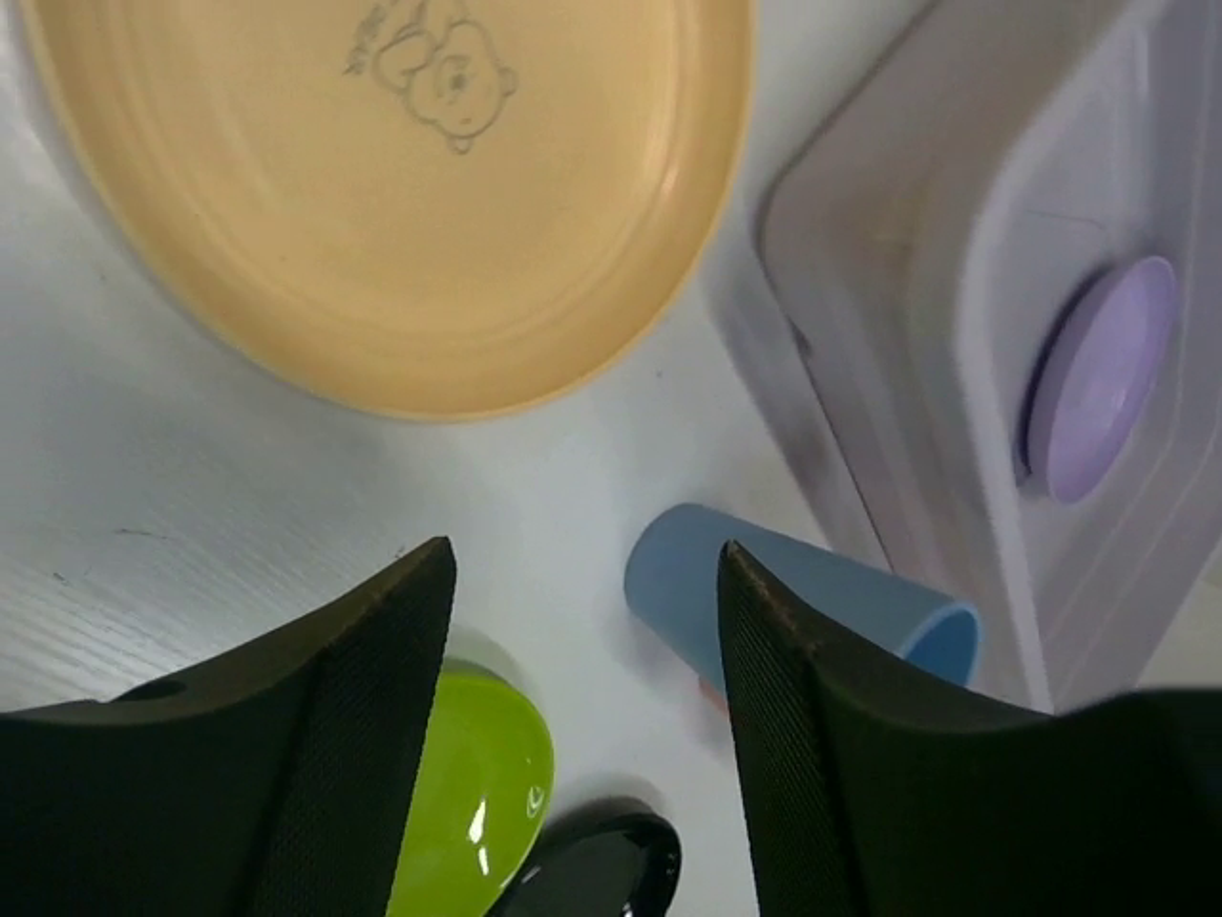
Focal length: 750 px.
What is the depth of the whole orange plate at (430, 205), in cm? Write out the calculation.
Physical size ≈ 17.9 cm
Edge pixels: (111, 209), (718, 209)
Apparent size = 718 - 111 = 607 px
Depth = focal length × physical size / apparent size = 750 × 17.9 / 607 = 22.1 cm
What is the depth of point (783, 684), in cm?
8.8
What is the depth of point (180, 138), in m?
0.178
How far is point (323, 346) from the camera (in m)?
0.206
